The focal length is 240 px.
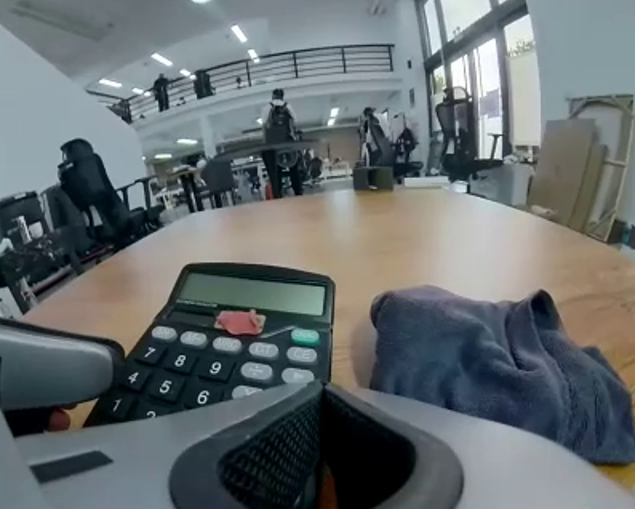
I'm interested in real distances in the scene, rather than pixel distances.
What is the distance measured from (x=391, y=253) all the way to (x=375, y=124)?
3207 millimetres

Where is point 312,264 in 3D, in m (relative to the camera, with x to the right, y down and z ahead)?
(-0.006, 0.014, 0.319)

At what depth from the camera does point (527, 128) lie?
7.720 ft

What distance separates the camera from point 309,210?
26.36 inches

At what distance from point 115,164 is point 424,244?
542.1 centimetres

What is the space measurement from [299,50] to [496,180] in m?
5.825

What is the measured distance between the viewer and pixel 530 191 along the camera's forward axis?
1.967 metres

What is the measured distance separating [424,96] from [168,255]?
602.2cm

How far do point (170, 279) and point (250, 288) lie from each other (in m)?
0.245

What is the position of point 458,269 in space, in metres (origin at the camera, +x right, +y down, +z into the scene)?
(0.166, 0.017, 0.258)

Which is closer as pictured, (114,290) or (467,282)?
(467,282)

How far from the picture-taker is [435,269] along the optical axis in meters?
0.266

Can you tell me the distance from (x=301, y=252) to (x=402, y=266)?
15.6 centimetres

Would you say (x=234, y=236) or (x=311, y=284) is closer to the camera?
(x=311, y=284)

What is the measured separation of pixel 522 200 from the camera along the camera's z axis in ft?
6.532

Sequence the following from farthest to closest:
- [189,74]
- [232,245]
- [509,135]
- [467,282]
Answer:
1. [189,74]
2. [509,135]
3. [232,245]
4. [467,282]

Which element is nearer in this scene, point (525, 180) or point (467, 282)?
point (467, 282)

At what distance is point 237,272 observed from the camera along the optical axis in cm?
18.4

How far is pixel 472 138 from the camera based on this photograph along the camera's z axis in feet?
6.459

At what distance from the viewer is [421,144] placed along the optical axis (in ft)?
16.165

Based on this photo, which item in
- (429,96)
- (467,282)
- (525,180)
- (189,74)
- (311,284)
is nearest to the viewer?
(311,284)

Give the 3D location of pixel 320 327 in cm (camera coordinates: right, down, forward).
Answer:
(0.2, 4.7, 15.0)

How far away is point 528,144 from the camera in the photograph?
7.743 ft
